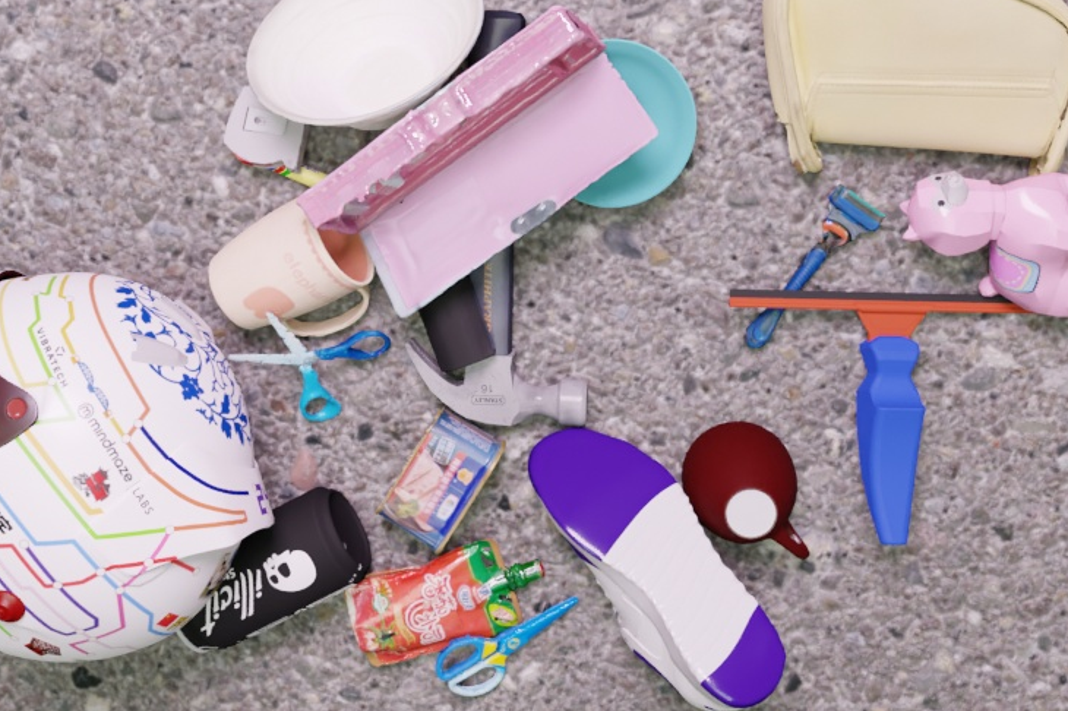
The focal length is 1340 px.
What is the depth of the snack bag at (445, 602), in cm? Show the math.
Edge pixels: (353, 630), (545, 569)
Physical span across the view ≈ 15.8 cm
Span in pixels = sqrt((545 - 353)^2 + (630 - 569)^2) = 201 px
Distance from the camera = focal length * physical span / span in pixels = 1340 * 15.8 / 201 = 105.3 cm
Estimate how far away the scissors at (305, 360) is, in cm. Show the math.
Edge pixels: (240, 353), (325, 420)
Physical span across the view ≈ 8.2 cm
Span in pixels = sqrt((325 - 240)^2 + (420 - 353)^2) = 108 px
Distance from the camera = focal length * physical span / span in pixels = 1340 * 8.2 / 108 = 101.7 cm
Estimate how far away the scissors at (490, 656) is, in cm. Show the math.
Edge pixels: (436, 658), (575, 605)
Physical span across the view ≈ 11.8 cm
Span in pixels = sqrt((575 - 436)^2 + (658 - 605)^2) = 149 px
Distance from the camera = focal length * physical span / span in pixels = 1340 * 11.8 / 149 = 106.1 cm
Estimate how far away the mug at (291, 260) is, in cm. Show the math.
Edge pixels: (208, 268), (373, 269)
Physical span across the view ≈ 12.5 cm
Span in pixels = sqrt((373 - 208)^2 + (269 - 268)^2) = 165 px
Distance from the camera = focal length * physical span / span in pixels = 1340 * 12.5 / 165 = 101.5 cm
